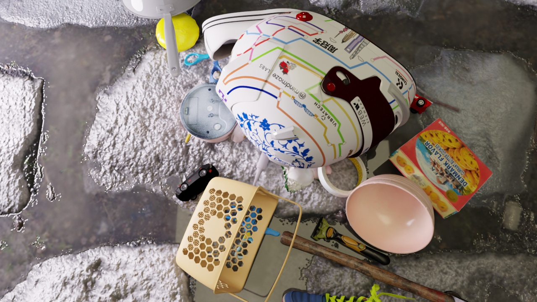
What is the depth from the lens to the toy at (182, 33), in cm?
83.1
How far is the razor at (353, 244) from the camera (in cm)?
70.2
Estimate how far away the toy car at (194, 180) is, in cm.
74.4
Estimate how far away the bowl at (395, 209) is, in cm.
67.7
